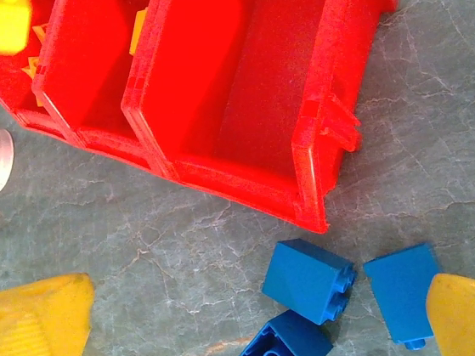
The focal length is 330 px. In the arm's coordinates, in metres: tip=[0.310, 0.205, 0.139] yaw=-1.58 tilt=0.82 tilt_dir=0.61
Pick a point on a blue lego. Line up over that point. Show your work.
Blue lego: pixel (308, 279)
Going straight down, the gripper lands at: (370, 257)
Error right in the picture ≈ -0.025 m
Error up in the picture ≈ -0.010 m
Picture right, in the arm's axes = (cos(yaw), sin(yaw)) = (cos(-1.58), sin(-1.58)) = (-0.009, -1.000)
Picture up, in the arm's axes = (-sin(yaw), cos(yaw)) = (1.000, -0.009)
Move = error right × picture right + error up × picture up = -0.025 × (-0.009, -1.000) + (-0.010) × (1.000, -0.009) = (-0.010, 0.025) m
New position = tip + move = (0.310, 0.205) + (-0.010, 0.025) = (0.300, 0.230) m
Length of the move = √((-0.010)² + 0.025²) = 0.027 m
Already lined up (within 0.02 m)? 0.027 ≥ 0.02, so no
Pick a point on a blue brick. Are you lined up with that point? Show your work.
Blue brick: pixel (289, 344)
Going straight down, the gripper lands at: (370, 257)
Error right in the picture ≈ -0.033 m
Error up in the picture ≈ -0.042 m
Picture right, in the arm's axes = (cos(yaw), sin(yaw)) = (cos(-1.58), sin(-1.58)) = (-0.009, -1.000)
Picture up, in the arm's axes = (-sin(yaw), cos(yaw)) = (1.000, -0.009)
Move = error right × picture right + error up × picture up = -0.033 × (-0.009, -1.000) + (-0.042) × (1.000, -0.009) = (-0.042, 0.033) m
New position = tip + move = (0.310, 0.205) + (-0.042, 0.033) = (0.268, 0.238) m
Length of the move = √((-0.042)² + 0.033²) = 0.053 m
Lined up (within 0.02 m)? 0.053 ≥ 0.02, so no
